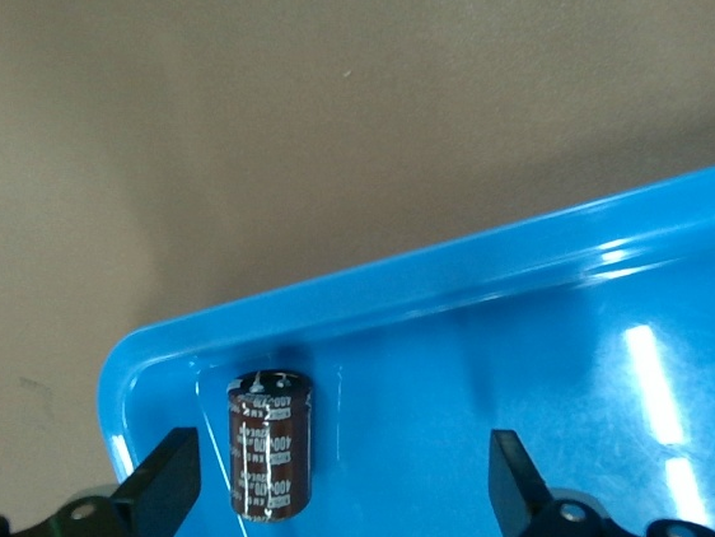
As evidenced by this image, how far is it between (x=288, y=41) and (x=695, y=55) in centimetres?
12.8

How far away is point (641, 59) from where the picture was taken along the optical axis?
0.461 feet

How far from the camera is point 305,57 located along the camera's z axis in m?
0.17

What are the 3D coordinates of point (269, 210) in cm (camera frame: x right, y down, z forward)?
(-3.3, -2.2, 18.7)

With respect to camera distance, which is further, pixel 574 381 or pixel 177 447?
pixel 574 381

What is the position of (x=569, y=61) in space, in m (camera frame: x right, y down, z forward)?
(0.064, -0.063, 0.147)

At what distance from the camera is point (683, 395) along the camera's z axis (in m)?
0.15

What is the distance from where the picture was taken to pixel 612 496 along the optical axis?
16.0 centimetres

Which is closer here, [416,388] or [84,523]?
[84,523]

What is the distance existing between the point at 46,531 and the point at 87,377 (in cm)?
14.0

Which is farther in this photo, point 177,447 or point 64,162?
point 64,162

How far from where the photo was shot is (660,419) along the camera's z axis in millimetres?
152

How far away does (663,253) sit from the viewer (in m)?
0.14

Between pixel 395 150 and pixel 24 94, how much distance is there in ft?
0.55

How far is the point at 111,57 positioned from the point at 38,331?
0.13m

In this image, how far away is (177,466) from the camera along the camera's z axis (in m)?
0.14

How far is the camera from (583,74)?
5.74 inches

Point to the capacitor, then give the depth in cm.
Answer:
(270, 443), 16.7 cm
